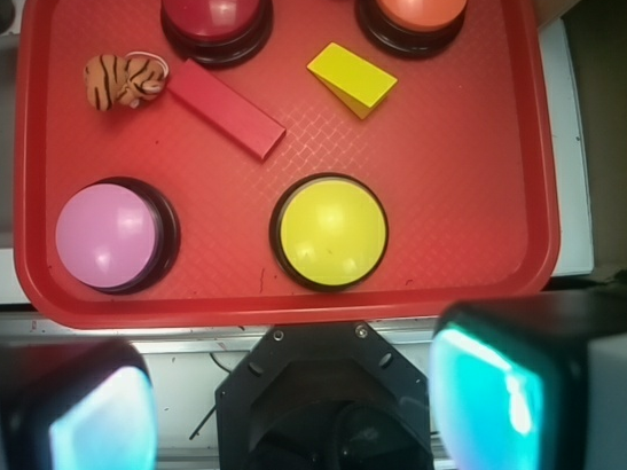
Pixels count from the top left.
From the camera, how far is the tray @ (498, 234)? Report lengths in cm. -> 29.9 centimeters
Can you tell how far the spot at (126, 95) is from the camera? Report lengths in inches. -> 9.9 inches
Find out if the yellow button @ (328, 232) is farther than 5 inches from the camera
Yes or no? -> yes
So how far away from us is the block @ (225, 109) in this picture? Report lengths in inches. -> 10.5 inches
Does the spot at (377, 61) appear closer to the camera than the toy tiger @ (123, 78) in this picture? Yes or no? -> no
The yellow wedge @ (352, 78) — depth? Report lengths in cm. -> 27.7 centimeters
